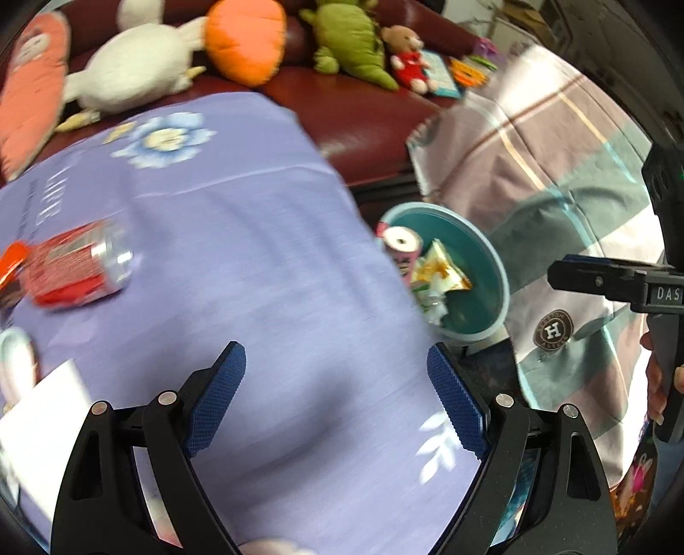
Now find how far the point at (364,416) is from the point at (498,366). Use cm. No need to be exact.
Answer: 58
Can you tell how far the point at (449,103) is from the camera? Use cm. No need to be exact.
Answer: 86
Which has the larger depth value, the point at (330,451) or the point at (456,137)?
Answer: point at (456,137)
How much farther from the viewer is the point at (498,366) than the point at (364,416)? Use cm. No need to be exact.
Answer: 39
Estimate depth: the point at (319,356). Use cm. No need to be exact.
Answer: 18
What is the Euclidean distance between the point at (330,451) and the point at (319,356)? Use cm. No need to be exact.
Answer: 7
